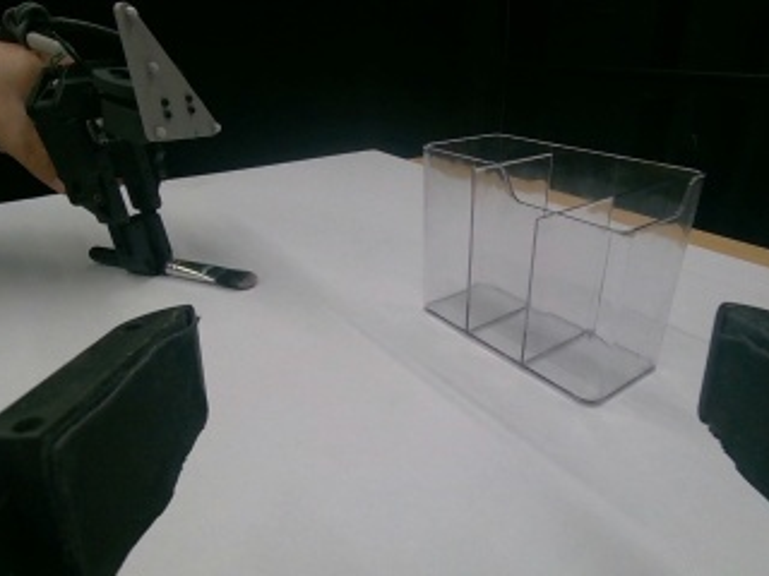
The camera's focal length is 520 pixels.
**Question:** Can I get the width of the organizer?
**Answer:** 5.2 inches.

